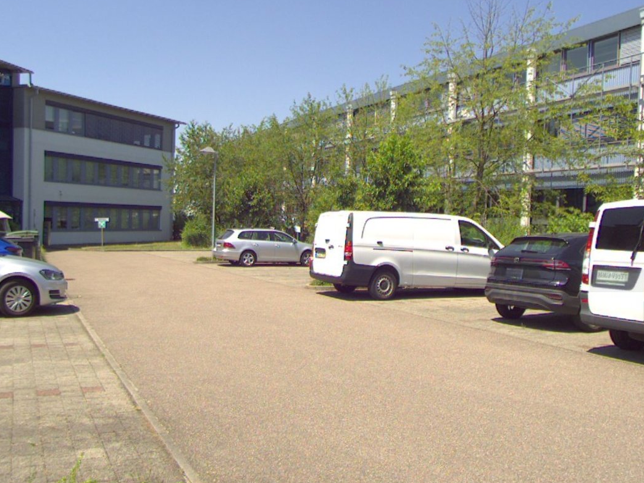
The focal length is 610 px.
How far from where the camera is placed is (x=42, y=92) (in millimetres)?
38666

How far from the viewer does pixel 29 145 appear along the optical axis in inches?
1491

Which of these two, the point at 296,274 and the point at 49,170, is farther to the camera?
the point at 49,170

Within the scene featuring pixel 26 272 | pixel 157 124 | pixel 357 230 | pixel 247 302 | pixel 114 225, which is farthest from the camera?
pixel 157 124

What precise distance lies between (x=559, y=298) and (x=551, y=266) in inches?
18.6

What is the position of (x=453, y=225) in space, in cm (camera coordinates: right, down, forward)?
(300, -36, 1426)

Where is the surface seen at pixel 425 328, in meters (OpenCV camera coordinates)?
(1.53, 1.25, 9.22)

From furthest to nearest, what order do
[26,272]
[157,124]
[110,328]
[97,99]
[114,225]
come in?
[157,124] → [114,225] → [97,99] → [26,272] → [110,328]

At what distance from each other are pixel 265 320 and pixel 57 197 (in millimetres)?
35526

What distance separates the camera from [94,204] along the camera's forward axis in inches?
1714

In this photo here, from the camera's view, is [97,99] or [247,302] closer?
[247,302]

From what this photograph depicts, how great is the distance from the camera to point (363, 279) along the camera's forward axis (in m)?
13.2

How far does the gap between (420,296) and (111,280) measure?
7.85 meters

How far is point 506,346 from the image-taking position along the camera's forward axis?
315 inches

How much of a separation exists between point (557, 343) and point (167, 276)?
1139cm

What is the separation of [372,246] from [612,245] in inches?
242

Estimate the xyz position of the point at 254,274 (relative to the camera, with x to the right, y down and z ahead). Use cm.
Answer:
(-201, 94, 1770)

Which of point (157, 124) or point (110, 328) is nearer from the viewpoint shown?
point (110, 328)

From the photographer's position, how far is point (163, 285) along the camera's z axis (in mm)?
14098

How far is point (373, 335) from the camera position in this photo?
27.7ft

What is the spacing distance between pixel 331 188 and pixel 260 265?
26.0ft

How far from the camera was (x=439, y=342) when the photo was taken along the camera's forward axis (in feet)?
26.7

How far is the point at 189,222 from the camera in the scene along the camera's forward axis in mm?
46892
